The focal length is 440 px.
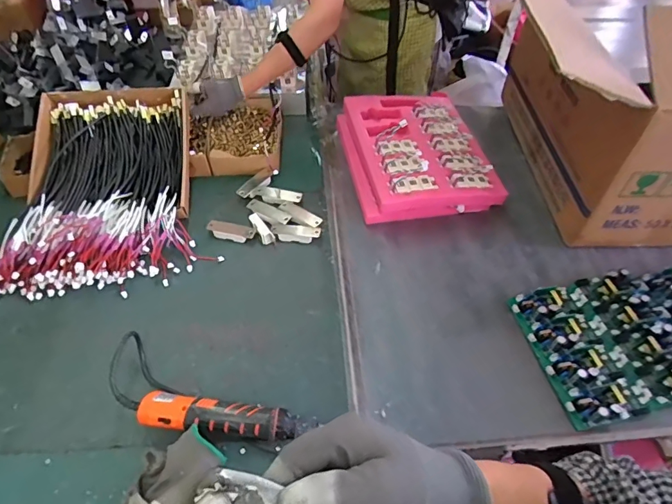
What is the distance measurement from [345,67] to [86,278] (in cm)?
82.9

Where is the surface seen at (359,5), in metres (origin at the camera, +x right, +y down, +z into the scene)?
(0.052, -0.556, 1.000)

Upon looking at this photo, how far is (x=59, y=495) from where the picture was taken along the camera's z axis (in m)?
0.544

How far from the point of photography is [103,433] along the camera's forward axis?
1.924ft

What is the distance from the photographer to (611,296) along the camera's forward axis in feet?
2.369

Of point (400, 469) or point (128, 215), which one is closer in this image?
point (400, 469)

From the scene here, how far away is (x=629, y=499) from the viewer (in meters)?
0.285

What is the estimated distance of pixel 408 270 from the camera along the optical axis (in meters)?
0.770

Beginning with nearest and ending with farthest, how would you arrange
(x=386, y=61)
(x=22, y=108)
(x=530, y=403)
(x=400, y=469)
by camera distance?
(x=400, y=469) < (x=530, y=403) < (x=22, y=108) < (x=386, y=61)

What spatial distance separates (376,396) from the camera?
0.626m

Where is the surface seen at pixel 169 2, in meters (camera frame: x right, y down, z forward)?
(-0.391, -0.587, 1.044)

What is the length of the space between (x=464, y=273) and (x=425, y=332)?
13.8 cm

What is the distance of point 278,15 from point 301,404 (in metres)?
1.040

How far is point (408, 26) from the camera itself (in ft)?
3.272

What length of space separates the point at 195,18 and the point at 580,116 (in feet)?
3.239

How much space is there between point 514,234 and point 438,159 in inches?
7.93

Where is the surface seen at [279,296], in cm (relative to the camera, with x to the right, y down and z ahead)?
(-9.3, 7.3, 73.0)

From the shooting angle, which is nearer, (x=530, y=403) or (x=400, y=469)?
(x=400, y=469)

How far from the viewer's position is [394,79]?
43.09 inches

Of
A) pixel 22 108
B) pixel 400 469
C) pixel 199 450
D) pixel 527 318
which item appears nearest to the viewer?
pixel 400 469

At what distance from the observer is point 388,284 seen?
752 millimetres

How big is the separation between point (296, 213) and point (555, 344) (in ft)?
1.594

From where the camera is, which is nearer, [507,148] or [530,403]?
[530,403]
